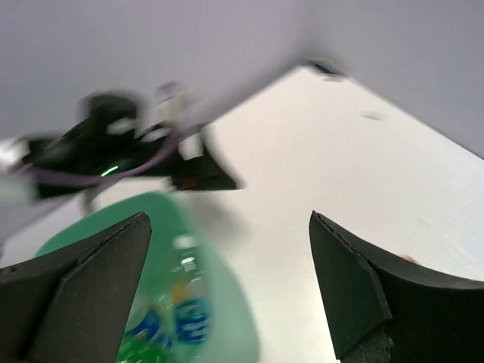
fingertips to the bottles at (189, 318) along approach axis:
3.6 cm
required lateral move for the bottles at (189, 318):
Left
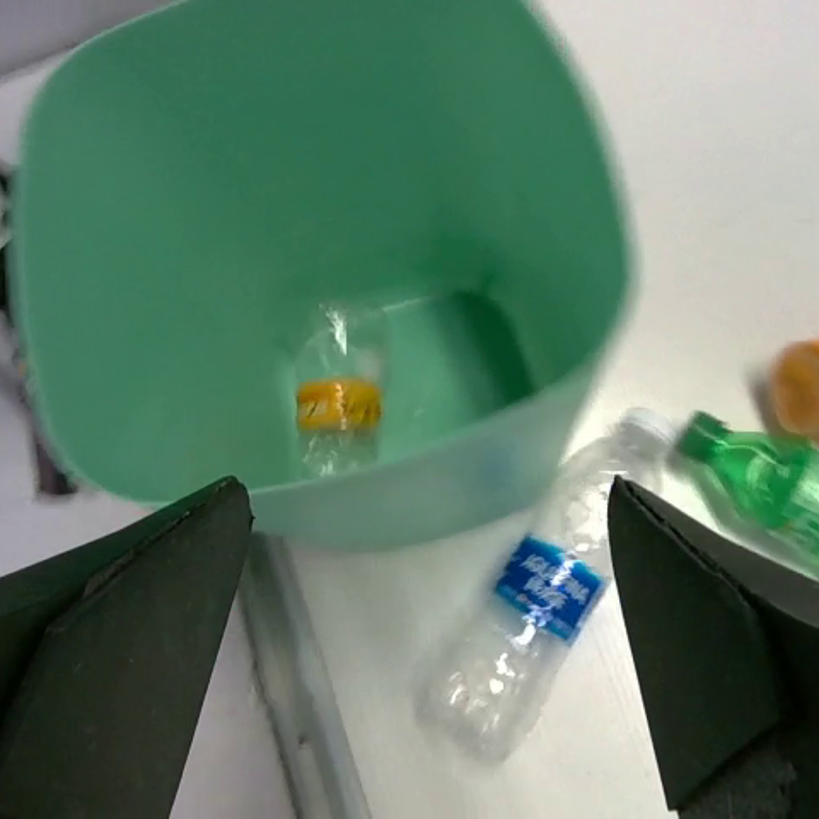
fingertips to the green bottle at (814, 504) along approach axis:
11.8 cm
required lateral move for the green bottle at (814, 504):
Right
